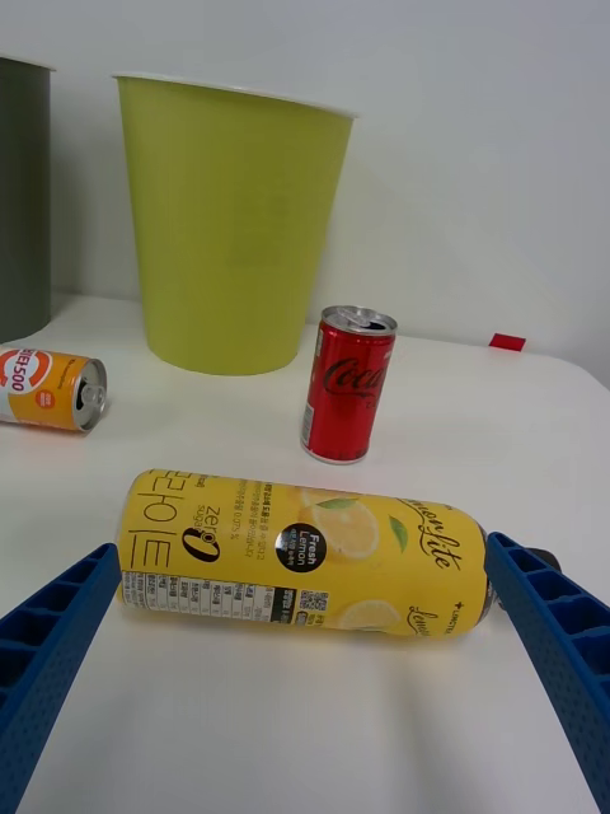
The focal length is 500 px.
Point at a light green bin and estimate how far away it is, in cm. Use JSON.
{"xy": [229, 223], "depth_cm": 38.7}
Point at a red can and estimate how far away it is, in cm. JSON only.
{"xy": [347, 383], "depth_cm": 32.8}
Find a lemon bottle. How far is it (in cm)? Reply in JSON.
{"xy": [306, 556], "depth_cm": 21.0}
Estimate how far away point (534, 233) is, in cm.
57.5
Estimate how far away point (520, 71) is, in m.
0.50
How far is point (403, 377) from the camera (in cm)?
51.6
